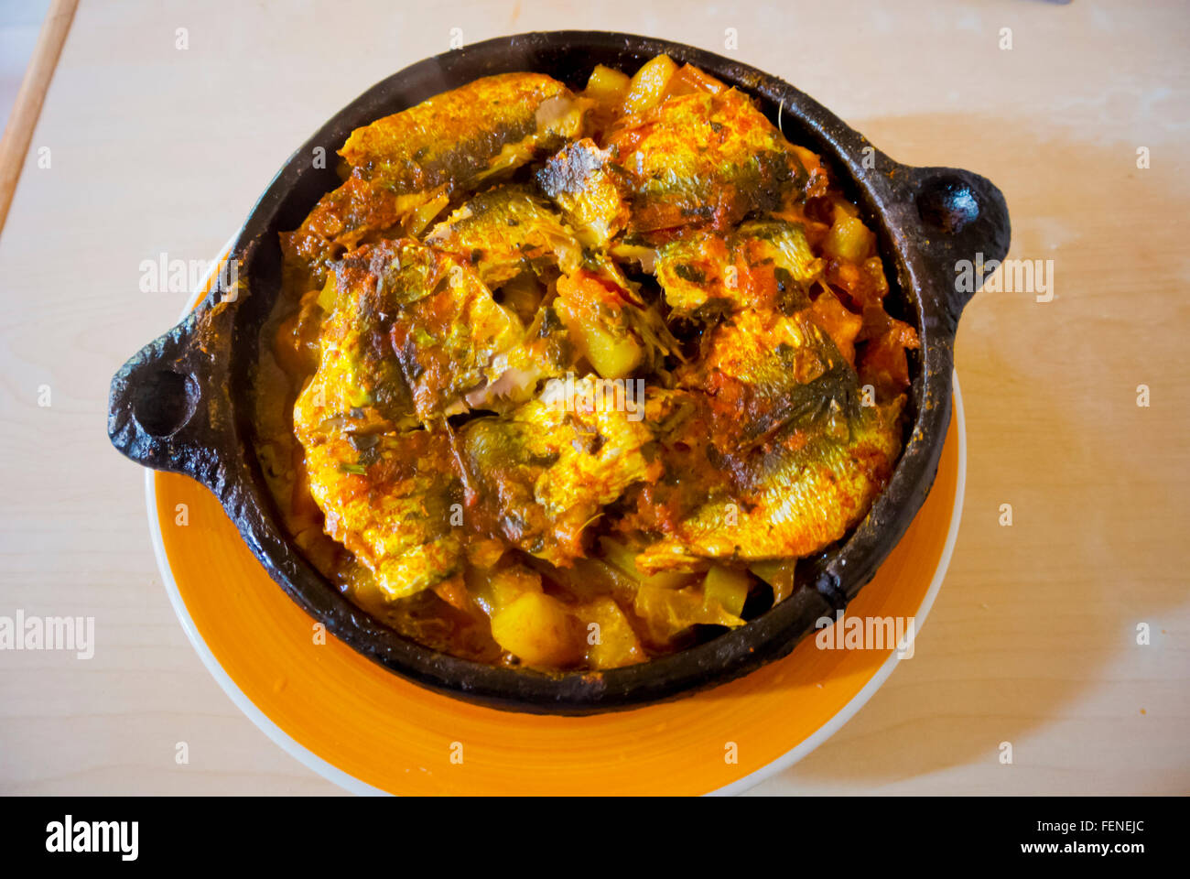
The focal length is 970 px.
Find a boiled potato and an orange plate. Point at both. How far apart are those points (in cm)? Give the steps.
Boiled potato: at (539, 632), depth ≈ 28.7 cm
Orange plate: at (515, 745), depth ≈ 32.3 cm
Difference across the image ≈ 4.6 cm
Depth difference = 32.3 - 28.7 = 3.6 cm
Straight-line distance = √(difference across the image² + depth difference²) = √(4.6² + 3.6²) = 5.8 cm
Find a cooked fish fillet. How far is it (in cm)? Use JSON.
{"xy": [433, 158], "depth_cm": 31.8}
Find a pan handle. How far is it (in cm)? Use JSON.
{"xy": [178, 398], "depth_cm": 30.7}
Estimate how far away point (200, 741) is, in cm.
38.4
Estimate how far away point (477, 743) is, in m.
0.323
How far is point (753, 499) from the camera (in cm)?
28.9
